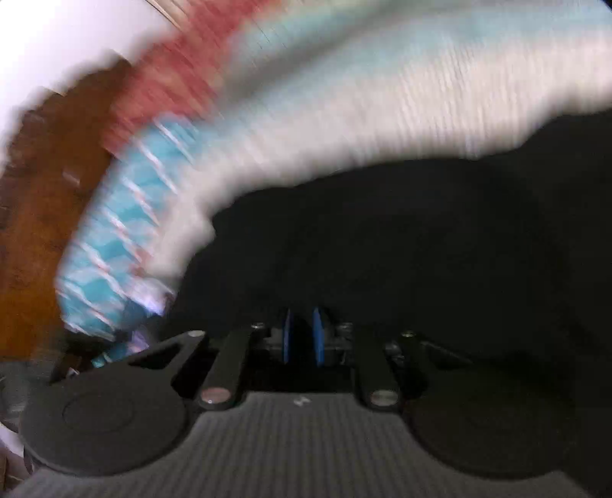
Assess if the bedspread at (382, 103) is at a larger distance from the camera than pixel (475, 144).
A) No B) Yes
B)
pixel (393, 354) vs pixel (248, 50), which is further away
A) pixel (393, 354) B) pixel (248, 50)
B)
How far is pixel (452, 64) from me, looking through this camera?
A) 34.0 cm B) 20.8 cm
B)
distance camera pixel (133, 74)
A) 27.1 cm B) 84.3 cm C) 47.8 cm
B)
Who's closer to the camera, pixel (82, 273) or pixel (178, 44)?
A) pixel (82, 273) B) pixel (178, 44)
A)
